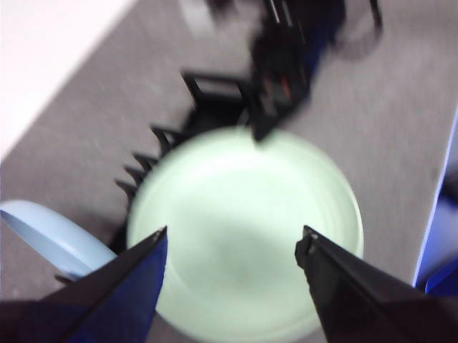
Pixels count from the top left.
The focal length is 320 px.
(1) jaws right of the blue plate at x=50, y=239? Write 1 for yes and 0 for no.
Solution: 1
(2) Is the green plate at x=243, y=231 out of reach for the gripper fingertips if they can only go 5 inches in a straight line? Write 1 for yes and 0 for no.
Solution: 1
